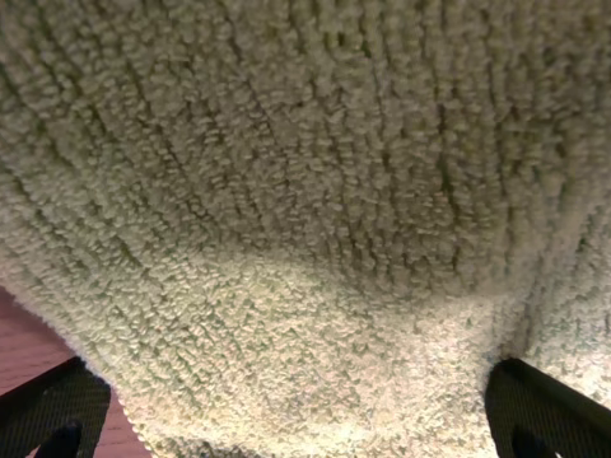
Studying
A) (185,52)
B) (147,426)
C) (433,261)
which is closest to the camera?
(185,52)

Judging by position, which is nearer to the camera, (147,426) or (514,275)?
(514,275)

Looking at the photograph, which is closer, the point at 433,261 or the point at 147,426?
the point at 433,261

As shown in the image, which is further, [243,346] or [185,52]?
[243,346]

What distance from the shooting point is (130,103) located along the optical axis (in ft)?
0.193

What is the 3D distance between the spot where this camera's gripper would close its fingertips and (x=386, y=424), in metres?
0.031

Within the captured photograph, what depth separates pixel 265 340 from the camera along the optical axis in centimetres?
8.8

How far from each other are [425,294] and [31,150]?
2.84 inches

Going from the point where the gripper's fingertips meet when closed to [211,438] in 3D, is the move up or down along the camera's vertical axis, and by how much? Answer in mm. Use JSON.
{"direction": "down", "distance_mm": 20}

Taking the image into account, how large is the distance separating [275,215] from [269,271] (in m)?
0.013

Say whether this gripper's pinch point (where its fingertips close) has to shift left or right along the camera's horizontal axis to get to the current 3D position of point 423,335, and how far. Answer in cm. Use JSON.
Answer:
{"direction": "right", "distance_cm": 2.8}

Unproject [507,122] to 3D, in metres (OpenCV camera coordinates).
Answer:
(0.030, -0.016, 0.063)

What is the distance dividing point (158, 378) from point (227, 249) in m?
0.039

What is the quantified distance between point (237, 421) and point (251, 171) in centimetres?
6.9

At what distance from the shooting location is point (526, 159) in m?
0.065

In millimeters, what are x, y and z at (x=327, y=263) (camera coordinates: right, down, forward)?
(4, 6, 77)

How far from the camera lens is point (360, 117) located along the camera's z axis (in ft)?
0.200

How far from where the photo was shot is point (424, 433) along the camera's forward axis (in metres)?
0.108

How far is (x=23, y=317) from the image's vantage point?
0.086 m

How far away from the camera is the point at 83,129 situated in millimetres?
61

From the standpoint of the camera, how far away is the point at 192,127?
62mm

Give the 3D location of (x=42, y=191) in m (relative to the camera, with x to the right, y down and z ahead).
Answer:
(-0.043, -0.006, 0.066)

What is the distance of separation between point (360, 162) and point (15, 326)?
0.268 feet

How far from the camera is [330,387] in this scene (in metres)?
0.097

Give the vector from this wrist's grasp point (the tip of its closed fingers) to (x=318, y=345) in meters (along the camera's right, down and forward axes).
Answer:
(0.007, -0.009, -0.006)

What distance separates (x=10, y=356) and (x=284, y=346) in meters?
0.065

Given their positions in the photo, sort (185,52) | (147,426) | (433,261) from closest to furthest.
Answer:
(185,52) → (433,261) → (147,426)
